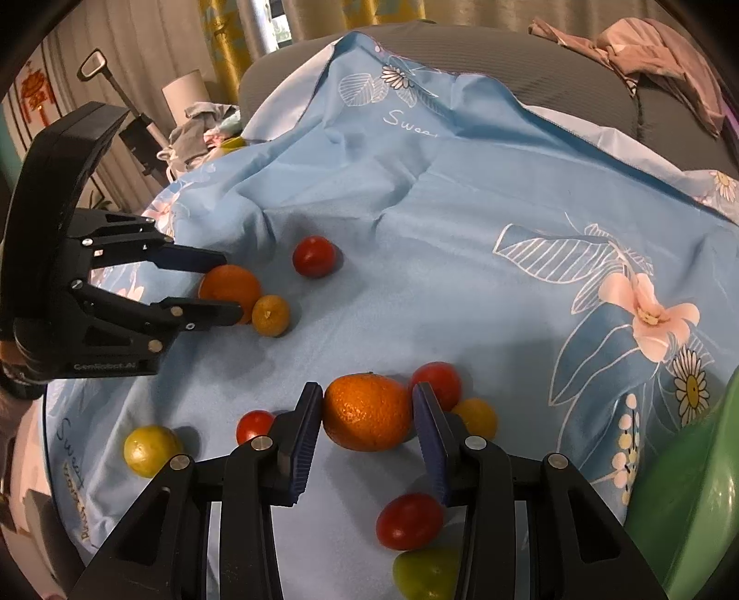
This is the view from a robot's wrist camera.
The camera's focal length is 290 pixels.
[INFO] deeper object, the spot at x=451, y=460 vs the spot at x=481, y=280: the spot at x=481, y=280
[INFO] the spot at x=366, y=552 depth (from camera): 10 centimetres
[INFO] proximity winner the spot at x=385, y=524 vs the spot at x=313, y=323: the spot at x=385, y=524
